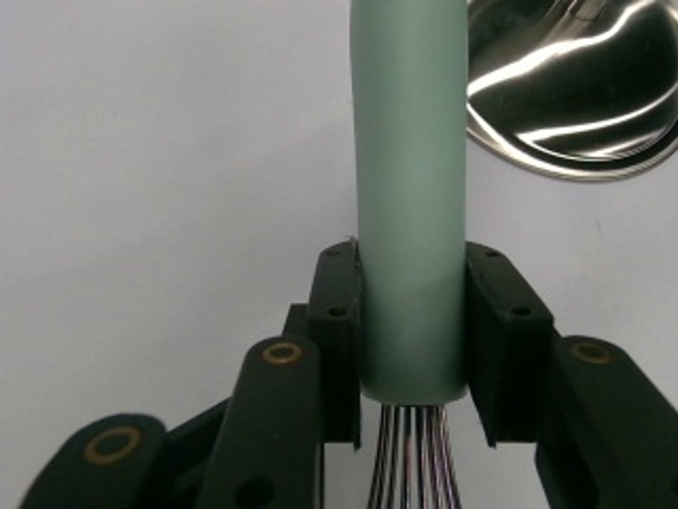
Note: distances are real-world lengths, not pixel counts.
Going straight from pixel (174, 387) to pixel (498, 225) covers 13.1cm.
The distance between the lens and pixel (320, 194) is 17.4cm.
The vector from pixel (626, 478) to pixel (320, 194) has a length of 14.1cm.
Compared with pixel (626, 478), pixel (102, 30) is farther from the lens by 13.9cm.
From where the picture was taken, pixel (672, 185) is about 19.3cm away.
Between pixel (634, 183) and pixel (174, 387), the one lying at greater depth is pixel (634, 183).
